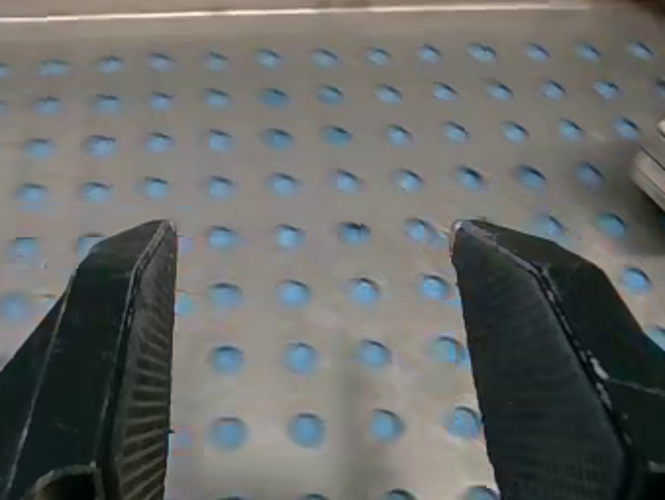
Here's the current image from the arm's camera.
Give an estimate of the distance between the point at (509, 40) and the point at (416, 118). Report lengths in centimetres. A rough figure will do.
4
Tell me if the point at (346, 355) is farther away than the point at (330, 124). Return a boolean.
false
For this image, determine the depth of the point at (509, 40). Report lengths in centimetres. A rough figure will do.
22
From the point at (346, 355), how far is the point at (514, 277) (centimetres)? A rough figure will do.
8
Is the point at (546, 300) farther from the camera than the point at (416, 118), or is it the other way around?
point at (416, 118)
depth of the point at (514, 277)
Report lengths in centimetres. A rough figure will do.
9
